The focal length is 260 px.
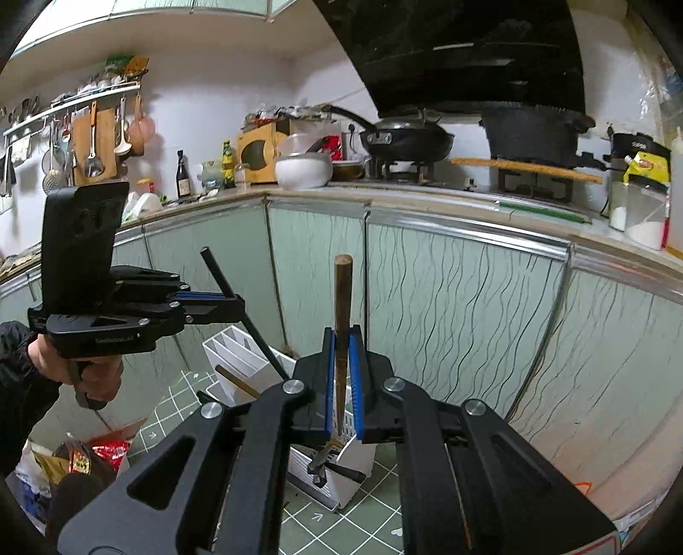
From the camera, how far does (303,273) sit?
0.862 meters

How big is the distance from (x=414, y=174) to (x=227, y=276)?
73.9 cm

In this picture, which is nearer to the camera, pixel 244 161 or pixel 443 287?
pixel 443 287

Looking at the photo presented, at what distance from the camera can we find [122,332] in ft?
0.353

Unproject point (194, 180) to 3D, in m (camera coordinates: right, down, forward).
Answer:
(-0.740, -0.477, 1.150)

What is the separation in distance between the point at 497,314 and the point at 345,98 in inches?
50.47

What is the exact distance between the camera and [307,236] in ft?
2.574

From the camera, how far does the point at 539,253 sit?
0.346 m

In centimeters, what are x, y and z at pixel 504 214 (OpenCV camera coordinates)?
(28.5, -9.9, 37.8)

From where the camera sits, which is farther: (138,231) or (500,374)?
(138,231)

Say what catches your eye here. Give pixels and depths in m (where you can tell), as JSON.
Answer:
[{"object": "counter", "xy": [427, 201], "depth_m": 0.489}, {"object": "range hood", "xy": [461, 51]}, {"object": "white utensil holder", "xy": [239, 354], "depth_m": 0.299}, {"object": "brown chopstick", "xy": [342, 333], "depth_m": 0.115}]

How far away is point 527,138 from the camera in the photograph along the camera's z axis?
0.442m

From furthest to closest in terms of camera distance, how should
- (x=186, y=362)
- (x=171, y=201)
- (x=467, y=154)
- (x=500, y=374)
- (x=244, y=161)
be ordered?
(x=244, y=161)
(x=171, y=201)
(x=467, y=154)
(x=186, y=362)
(x=500, y=374)

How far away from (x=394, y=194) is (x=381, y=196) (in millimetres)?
28

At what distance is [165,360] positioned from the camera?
74.2 cm

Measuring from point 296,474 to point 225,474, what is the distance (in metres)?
0.291

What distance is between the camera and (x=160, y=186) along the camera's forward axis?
102.9 cm

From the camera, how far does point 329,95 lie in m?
1.239
